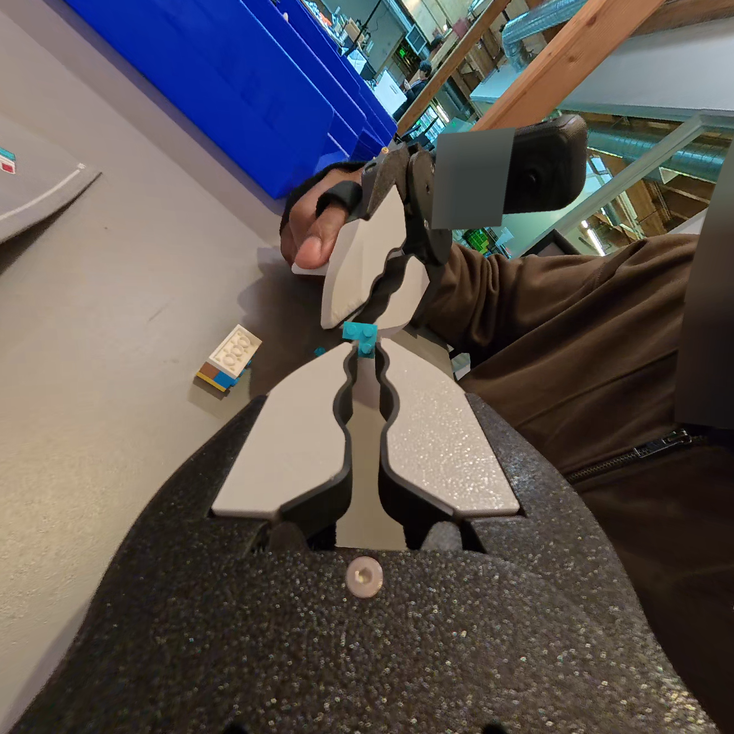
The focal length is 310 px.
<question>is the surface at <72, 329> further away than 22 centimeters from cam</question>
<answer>no</answer>
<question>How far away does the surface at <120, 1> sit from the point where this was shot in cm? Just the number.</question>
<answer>24.8</answer>
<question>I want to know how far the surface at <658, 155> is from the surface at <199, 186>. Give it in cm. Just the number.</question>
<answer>337.3</answer>
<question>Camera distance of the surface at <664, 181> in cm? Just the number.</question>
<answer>333.2</answer>
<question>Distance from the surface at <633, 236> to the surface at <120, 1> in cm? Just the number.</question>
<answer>558.6</answer>
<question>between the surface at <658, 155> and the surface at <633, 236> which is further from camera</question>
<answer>surface at <633, 236></answer>
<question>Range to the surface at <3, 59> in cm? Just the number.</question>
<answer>18.2</answer>
